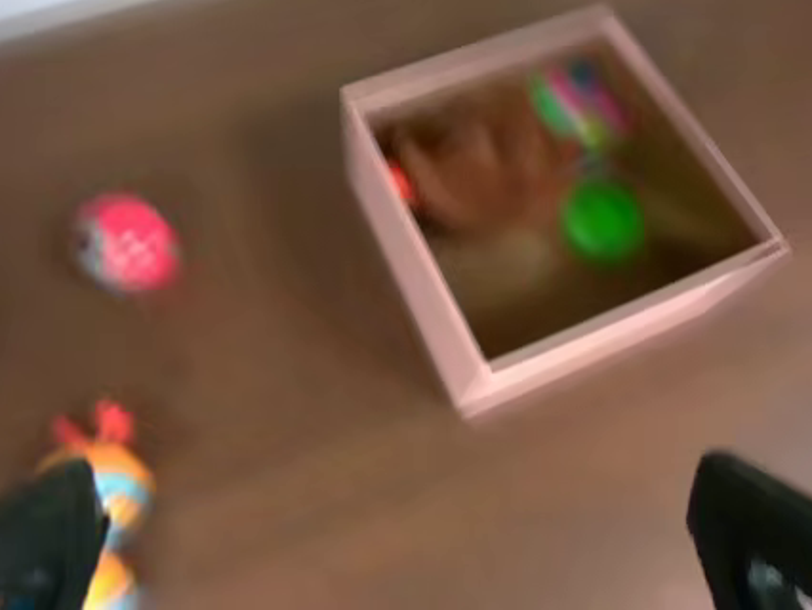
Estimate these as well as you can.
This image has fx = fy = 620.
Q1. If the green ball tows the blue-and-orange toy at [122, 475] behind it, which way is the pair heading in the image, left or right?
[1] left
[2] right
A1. 2

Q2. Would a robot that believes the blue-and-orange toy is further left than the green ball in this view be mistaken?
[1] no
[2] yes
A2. 1

